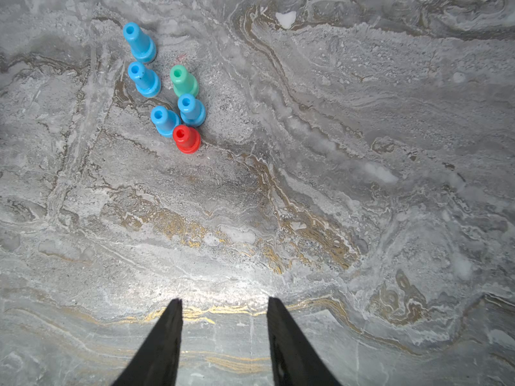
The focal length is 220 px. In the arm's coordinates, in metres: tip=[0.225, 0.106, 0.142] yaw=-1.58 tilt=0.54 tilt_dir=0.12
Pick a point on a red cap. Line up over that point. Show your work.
Red cap: at (185, 135)
Spot straight below the gripper: (237, 249)
Error right in the picture ≈ -0.048 m
Error up in the picture ≈ 0.103 m
Picture right, in the arm's axes = (cos(yaw), sin(yaw)) = (cos(-1.58), sin(-1.58)) = (-0.009, -1.000)
Picture up, in the arm's axes = (-sin(yaw), cos(yaw)) = (1.000, -0.009)
Move = error right × picture right + error up × picture up = -0.048 × (-0.009, -1.000) + 0.103 × (1.000, -0.009) = (0.103, 0.047) m
Target = tip + move = (0.225, 0.106) + (0.103, 0.047) = (0.328, 0.153) m
Distance to move = √(0.103² + 0.047²) = 0.113 m
Already lined up (within 0.02 m)? 0.113 ≥ 0.02, so no
